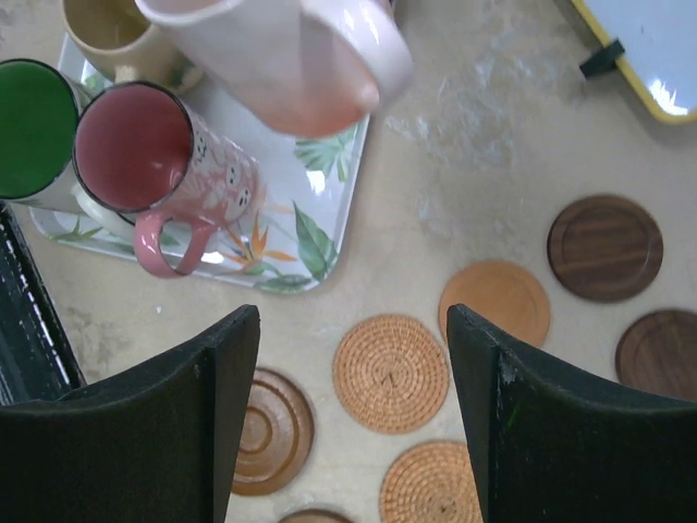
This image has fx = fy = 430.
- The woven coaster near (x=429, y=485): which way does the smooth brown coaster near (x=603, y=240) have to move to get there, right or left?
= left
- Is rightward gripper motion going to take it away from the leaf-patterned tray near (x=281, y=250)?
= Yes.
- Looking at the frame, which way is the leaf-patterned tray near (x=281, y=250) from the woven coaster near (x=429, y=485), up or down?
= up
